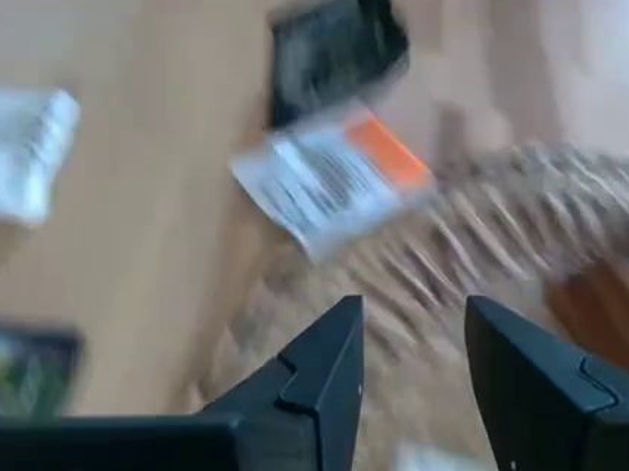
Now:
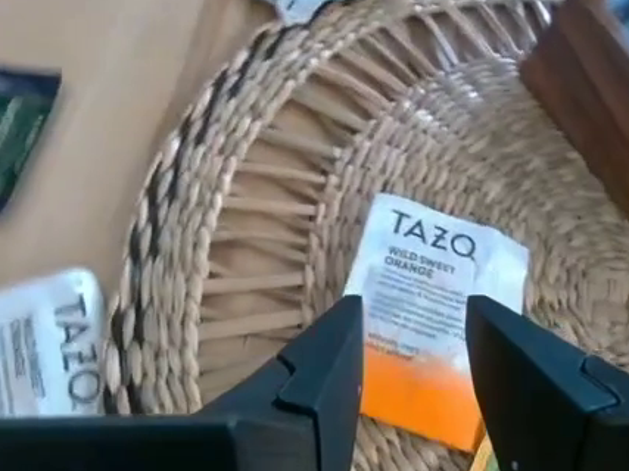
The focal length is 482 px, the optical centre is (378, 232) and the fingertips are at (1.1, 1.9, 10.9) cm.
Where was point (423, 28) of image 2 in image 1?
[447, 247]
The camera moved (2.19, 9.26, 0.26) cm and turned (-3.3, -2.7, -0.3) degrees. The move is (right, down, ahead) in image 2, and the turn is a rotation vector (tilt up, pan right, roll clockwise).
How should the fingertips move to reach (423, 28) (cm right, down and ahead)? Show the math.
In image 1: (447, 247)
Lens distortion: small
Without the rotation = (447, 247) rotated by (3.3, 2.7, 0.3) degrees = (470, 220)
Shift in y = 220 - 28 = 192 px
Pixels from centre = 220 - 232 = -12 px
Depth = (focal length · move down - pixels from centre · move ahead) / shift = (482 · 9.26 - (-12) · 0.26) / 192 = (4463.32 - (-3.12)) / 192 = 4466.44 / 192 = 23.3 cm
Right of the camera = (x - centre x) · depth / focal length = (423 - 378) · 23.3 / 482 = 2.2 cm
Down from the camera = (y - centre y) · depth / focal length = (28 - 232) · 23.3 / 482 = -9.9 cm
Offset = (right, down, depth) - fingertips = (2.2, -9.9, 23.3) - (1.1, 1.9, 10.9) = (1.1, -11.8, 12.4) cm
Between the fingers? no
